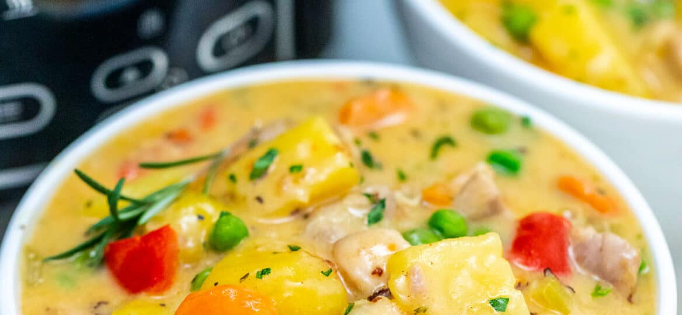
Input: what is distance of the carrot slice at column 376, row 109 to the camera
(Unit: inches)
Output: I'd estimate 11.0 inches.
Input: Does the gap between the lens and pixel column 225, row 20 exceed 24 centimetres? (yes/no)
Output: yes
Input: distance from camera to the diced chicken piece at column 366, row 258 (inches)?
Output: Somewhere near 9.0 inches.
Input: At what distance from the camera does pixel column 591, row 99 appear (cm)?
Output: That's 28.7 centimetres.
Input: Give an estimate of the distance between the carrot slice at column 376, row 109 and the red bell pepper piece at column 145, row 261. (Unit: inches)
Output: Around 3.0 inches, point to point.
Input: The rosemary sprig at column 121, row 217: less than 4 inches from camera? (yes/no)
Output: no
